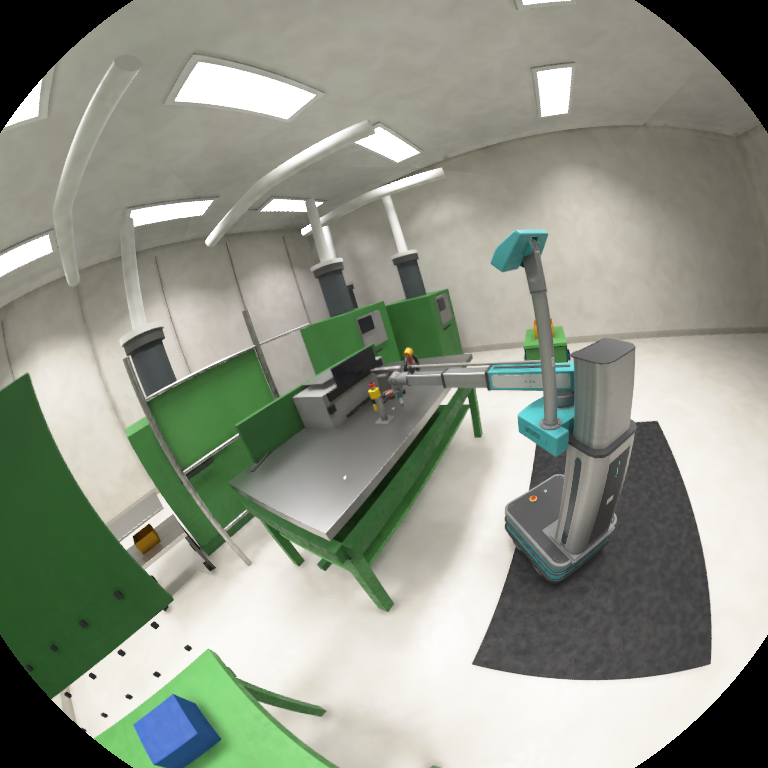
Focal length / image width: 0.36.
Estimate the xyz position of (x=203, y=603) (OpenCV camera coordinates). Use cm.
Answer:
(-140.4, 170.8, 133.5)

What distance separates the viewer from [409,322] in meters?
4.26

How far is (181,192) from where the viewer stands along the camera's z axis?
2232 millimetres

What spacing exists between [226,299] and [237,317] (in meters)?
0.42

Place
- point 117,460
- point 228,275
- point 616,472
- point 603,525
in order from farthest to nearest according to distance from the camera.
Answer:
point 228,275 > point 117,460 > point 603,525 > point 616,472

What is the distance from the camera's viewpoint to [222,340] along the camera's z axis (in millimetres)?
4389

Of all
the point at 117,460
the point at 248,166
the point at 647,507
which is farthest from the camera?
the point at 117,460

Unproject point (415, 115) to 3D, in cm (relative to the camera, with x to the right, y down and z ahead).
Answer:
(39.4, -335.7, 228.0)

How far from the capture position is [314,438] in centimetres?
170.6

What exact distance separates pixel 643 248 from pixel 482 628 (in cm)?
542.2

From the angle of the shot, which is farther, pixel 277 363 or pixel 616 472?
pixel 277 363

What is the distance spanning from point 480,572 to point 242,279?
18.821 ft

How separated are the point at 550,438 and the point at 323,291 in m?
3.50

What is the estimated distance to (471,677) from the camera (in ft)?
2.34

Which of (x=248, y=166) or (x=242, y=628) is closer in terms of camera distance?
(x=242, y=628)

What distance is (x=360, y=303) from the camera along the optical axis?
6.16 meters

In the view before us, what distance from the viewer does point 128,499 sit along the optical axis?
2.71 metres

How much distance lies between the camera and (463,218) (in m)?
4.22

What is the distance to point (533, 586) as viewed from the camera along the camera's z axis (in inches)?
42.00

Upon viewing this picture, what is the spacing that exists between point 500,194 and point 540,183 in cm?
75.9

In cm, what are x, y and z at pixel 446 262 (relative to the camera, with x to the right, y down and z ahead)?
(117.5, -228.4, 476.8)

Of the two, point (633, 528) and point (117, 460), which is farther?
point (117, 460)

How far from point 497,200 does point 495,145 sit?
109.2 centimetres
